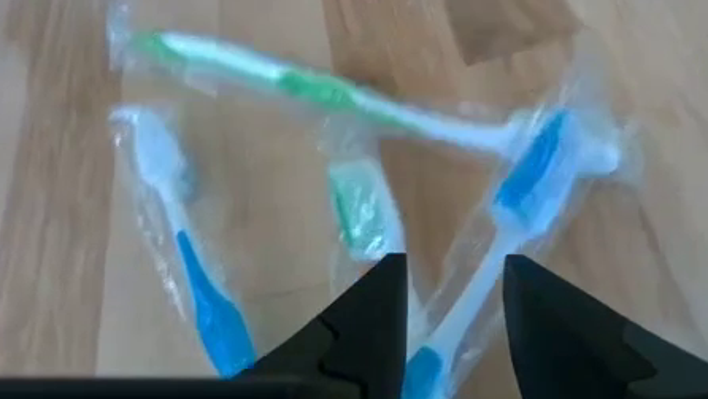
Input: What is the distance between the camera and the spot at (161, 81), in centimetres?
Output: From where the picture was taken, the spot at (161, 81) is about 20.6 cm away.
Input: how much behind the blue toothbrush at (524, 185) is the spot at (132, 53)
Give it in centimetres.
Output: Compared with the blue toothbrush at (524, 185), the spot at (132, 53) is farther from the lens by 7.8 cm.
Input: Quick sanity check: the spot at (261, 77) more than 8 cm out from the camera? True or false?
Output: True
Input: Work out how far the spot at (459, 253) is from the camera's viewpoint. Give it in centimetres.
Output: Relative to the camera, the spot at (459, 253) sits at a depth of 14.0 cm.
Input: Depth to the spot at (442, 51), please. Give it in centimetres.
Output: The spot at (442, 51) is at a depth of 16.9 cm.
Input: Estimate depth: the spot at (386, 164). Give it in centimetres.
Output: The camera sees the spot at (386, 164) at a depth of 15.8 cm.
Input: What depth does the camera see the spot at (681, 0) at, in centimetres?
Output: Seen from the camera, the spot at (681, 0) lies at a depth of 14.7 cm.
